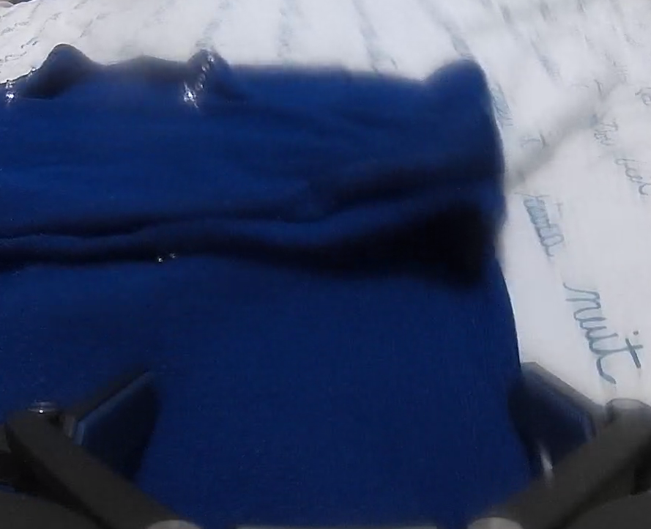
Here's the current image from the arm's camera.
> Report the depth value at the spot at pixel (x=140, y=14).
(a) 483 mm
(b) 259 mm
a
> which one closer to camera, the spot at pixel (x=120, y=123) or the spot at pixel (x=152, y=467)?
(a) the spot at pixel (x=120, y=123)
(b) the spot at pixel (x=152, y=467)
b
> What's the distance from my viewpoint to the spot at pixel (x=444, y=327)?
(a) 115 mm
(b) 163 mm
b
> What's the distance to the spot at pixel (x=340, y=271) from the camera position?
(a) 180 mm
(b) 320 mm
a
